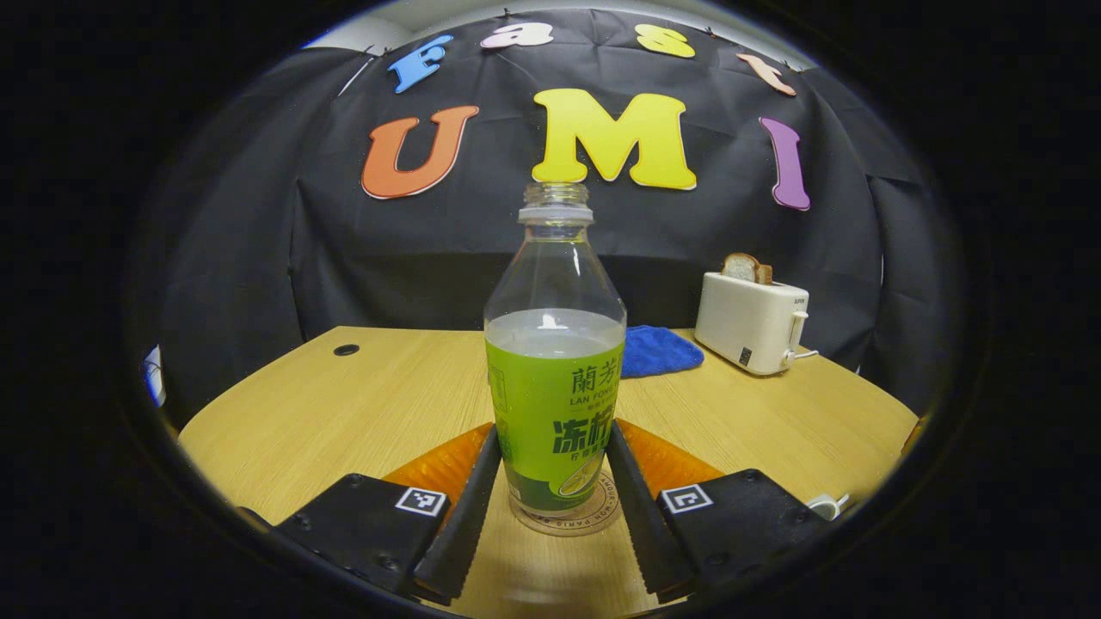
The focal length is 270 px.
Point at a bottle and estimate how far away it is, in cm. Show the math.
Location: (556, 312)
Endpoints: (486, 349), (622, 349)
Size in the image = 622 - 486 = 136 px
Real size ≈ 5.2 cm
Distance = focal length * real size / size in the image = 270 * 5.2 / 136 = 10.3 cm
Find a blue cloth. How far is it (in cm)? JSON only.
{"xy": [659, 353], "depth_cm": 39.2}
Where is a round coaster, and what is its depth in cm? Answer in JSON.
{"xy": [598, 512], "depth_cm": 14.1}
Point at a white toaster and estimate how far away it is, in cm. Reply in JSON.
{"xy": [751, 319], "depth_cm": 33.5}
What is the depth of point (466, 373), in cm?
38.6
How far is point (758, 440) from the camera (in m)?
0.203
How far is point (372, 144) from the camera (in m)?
0.445
